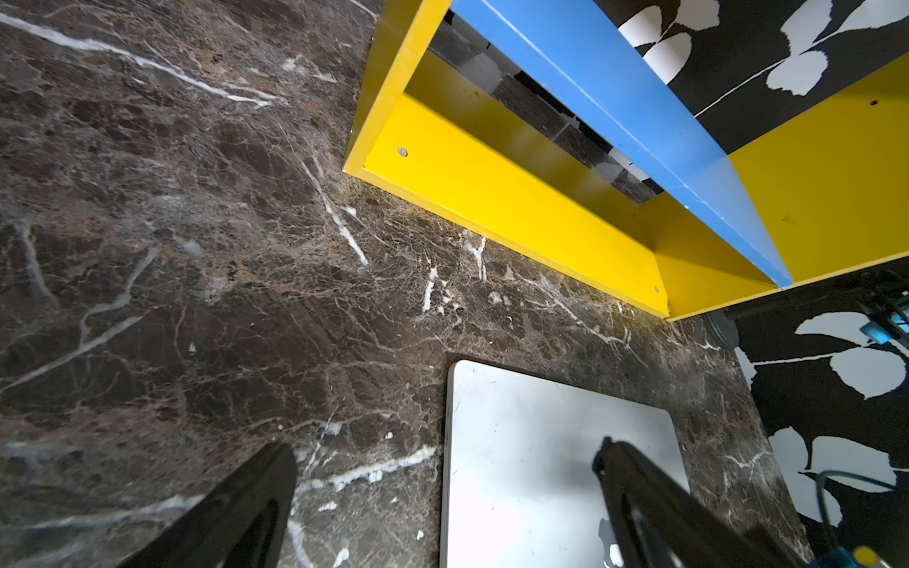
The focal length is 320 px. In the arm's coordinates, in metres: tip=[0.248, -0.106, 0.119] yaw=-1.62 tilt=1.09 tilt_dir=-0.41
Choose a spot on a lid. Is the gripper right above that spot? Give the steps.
Lid: pixel (521, 443)
Where the gripper would land: (334, 460)
Offset right in the picture: about 0.131 m
Offset up in the picture: about 0.010 m
Picture right, in the arm's axes = (cos(yaw), sin(yaw)) = (cos(-1.62), sin(-1.62)) = (-0.049, -0.999)
Picture up, in the arm's axes = (-sin(yaw), cos(yaw)) = (0.999, -0.049)
Move = offset right * picture right + offset up * picture up = 0.131 * (-0.049, -0.999) + 0.010 * (0.999, -0.049) = (0.004, -0.131) m
New position = tip + move = (0.248, -0.106) + (0.004, -0.131) = (0.252, -0.237) m
Distance to move = sqrt(0.004^2 + (-0.131)^2) = 0.131 m
Lined up (within 0.02 m)? 0.131 >= 0.02, so no
